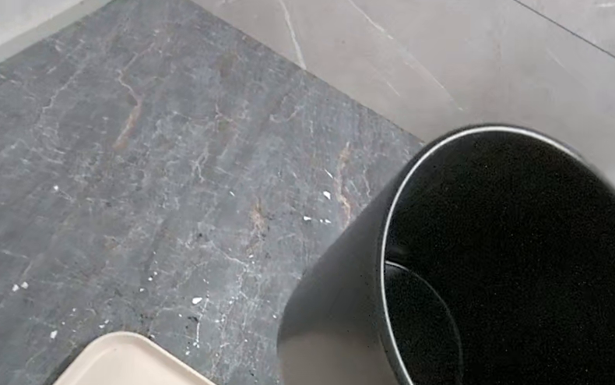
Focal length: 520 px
Question: Point column 253, row 322 and point column 300, row 381: which of them is farther from the lens?
Answer: Point column 253, row 322

Question: Point column 286, row 270 is it farther from camera than point column 592, row 8?
Answer: No

Question: So how far is point column 253, row 322 from point column 87, row 210? Use centimeters.
Answer: 19.1 cm

Question: What is the depth value of point column 140, row 36? Use centimeters.
Answer: 70.3 cm

Question: Which is farther from the spot the photo was taken from, point column 478, row 33 or point column 87, row 210?
Answer: Point column 478, row 33

Question: Determine the distance from point column 592, row 8 to point column 478, row 33. Use centimeters.
Answer: 12.7 cm

Question: What is the direct line distance between point column 140, row 36 and point column 286, row 270? Use centimeters.
Answer: 37.1 cm

